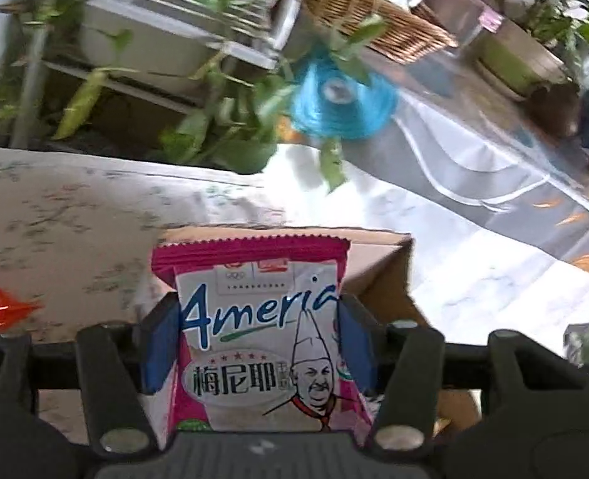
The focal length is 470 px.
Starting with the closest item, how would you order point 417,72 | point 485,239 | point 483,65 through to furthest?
point 417,72 → point 485,239 → point 483,65

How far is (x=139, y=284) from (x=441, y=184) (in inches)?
13.70

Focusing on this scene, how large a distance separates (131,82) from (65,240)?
0.337m

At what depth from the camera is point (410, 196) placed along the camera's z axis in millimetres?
521

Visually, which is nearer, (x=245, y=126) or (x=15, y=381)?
(x=15, y=381)

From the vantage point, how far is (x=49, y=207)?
319mm

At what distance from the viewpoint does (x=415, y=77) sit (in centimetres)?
48.3

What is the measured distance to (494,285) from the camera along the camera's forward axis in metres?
0.645

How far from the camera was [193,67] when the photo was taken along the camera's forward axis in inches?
22.06

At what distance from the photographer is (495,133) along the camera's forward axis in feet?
1.629

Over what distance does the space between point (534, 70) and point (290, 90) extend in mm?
513

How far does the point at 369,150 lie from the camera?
1.541 ft

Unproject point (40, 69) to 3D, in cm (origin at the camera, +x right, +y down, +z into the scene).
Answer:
(-32.4, -21.2, 50.4)

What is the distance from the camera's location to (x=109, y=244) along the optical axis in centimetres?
32.6

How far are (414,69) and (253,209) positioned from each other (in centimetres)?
25.5

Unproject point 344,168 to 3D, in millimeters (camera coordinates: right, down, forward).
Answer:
(53, -74, 484)

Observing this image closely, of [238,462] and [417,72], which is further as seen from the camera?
[417,72]
